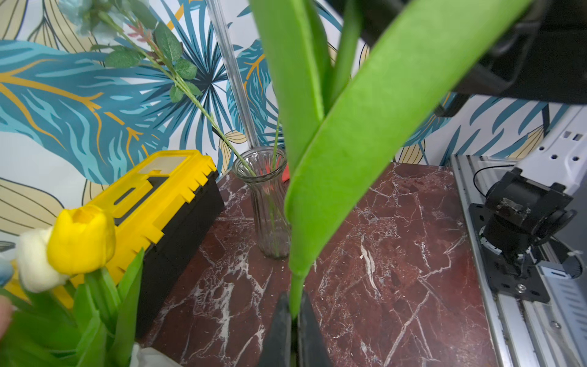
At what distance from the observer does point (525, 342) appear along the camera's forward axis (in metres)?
0.296

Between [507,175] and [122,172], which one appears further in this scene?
[122,172]

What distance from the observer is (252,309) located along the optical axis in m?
0.387

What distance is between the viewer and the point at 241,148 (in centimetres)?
88.4

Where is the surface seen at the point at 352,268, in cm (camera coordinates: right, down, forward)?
(12.1, 16.4, 41.9)

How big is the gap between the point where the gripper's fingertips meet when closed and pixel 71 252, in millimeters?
147

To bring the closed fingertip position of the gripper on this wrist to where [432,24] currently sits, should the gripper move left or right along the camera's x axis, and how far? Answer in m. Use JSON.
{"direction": "right", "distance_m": 0.028}

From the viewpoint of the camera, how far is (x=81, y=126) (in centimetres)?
42.8

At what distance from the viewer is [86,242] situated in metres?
0.134

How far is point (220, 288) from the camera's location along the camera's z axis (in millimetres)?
427

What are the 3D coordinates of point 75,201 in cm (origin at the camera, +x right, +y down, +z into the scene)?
(-45.7, 3.7, 43.0)

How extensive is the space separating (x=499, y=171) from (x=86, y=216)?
822 mm

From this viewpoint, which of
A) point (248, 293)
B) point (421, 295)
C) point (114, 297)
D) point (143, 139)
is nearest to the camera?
point (114, 297)

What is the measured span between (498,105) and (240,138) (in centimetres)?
83.2

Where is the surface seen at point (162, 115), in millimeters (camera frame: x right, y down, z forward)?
(-368, -176, 577)

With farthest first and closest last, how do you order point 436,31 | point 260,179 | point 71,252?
point 260,179, point 71,252, point 436,31

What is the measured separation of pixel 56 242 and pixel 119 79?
1.661 feet

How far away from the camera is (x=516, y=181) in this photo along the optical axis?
12.90 inches

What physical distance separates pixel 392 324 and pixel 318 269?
0.151m

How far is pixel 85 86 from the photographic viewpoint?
1.401ft

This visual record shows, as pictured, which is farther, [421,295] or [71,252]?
[421,295]

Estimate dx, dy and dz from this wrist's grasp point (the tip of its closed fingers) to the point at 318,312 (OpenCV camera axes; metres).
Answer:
(0.046, 0.166, 0.270)

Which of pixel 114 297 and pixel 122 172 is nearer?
pixel 114 297

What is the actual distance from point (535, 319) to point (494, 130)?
45.9cm

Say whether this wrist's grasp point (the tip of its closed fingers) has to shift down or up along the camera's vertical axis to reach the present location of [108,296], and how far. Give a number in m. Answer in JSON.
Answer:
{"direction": "down", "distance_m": 0.037}

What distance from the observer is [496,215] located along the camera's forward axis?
14.85 inches

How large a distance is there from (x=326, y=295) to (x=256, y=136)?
69.8 cm
